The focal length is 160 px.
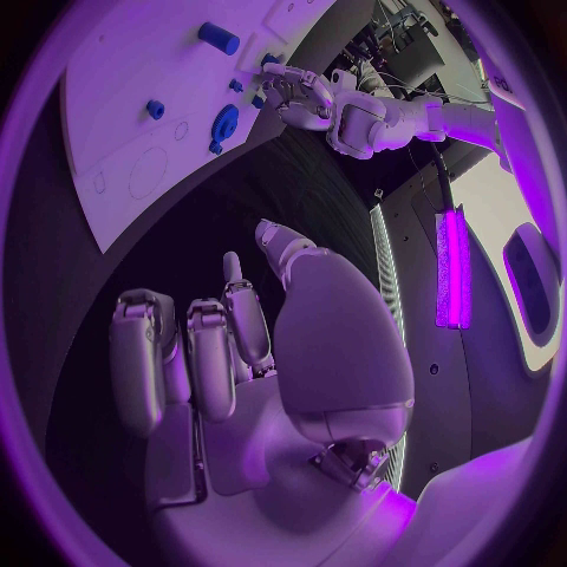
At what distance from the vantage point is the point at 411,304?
3.896ft

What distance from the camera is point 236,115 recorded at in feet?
0.711

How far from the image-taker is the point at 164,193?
220 mm

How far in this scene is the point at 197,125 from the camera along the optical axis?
17.0 cm

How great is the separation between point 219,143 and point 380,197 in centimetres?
306.6

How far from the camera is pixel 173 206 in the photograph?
10.84 inches

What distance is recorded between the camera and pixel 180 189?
10.38 inches

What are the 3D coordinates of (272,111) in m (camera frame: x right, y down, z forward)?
(-0.022, -0.412, 0.370)

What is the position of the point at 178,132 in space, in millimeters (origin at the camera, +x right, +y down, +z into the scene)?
(-131, -158, 148)

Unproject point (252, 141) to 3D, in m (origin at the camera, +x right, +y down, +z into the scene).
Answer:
(-0.086, -0.360, 0.423)

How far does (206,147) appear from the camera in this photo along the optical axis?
0.748 ft

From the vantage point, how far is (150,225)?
0.764 ft

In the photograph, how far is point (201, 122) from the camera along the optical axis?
17.1 centimetres
